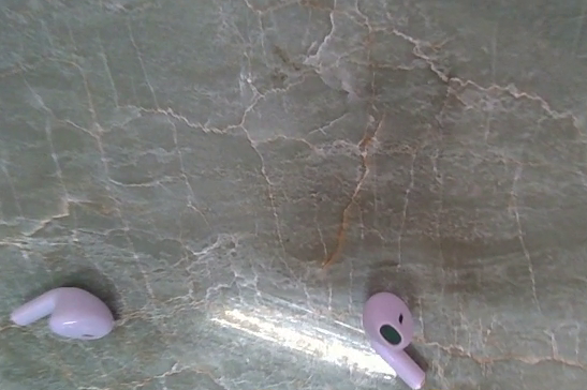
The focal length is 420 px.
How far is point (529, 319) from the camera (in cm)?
11.7
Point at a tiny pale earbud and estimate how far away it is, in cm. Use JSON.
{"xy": [79, 315], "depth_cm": 12.0}
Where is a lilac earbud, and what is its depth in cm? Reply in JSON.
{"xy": [387, 319], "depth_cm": 11.6}
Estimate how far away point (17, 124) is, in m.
0.11
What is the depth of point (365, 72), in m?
0.10
